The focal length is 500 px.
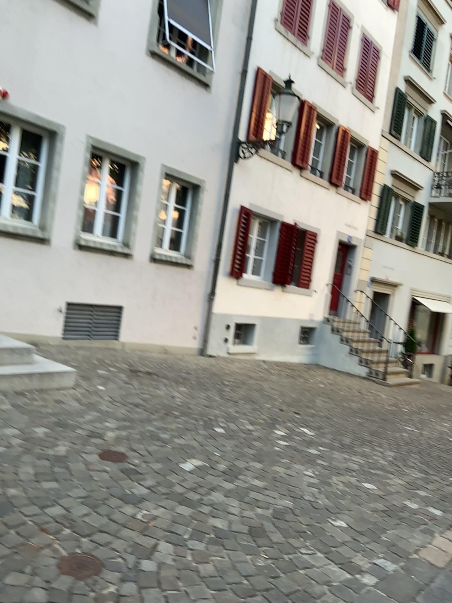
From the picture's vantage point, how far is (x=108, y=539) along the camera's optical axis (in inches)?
90.6

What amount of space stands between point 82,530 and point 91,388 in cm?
257

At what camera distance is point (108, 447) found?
11.2 feet

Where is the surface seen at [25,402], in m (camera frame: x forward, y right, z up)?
(3.93, -1.55, -0.84)

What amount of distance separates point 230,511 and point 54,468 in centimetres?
104

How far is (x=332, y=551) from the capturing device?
2.63 meters

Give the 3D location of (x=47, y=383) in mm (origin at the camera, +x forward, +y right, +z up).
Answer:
(4562, -1611, -805)

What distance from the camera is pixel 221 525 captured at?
2652 mm

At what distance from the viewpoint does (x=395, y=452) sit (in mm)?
4863

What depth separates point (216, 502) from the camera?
2926 millimetres

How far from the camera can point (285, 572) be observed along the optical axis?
2344 millimetres

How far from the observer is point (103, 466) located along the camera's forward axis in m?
3.09

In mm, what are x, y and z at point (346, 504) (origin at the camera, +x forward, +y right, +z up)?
(3303, 792, -1370)

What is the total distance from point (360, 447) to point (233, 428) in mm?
1251

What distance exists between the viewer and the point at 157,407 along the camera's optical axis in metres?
4.73
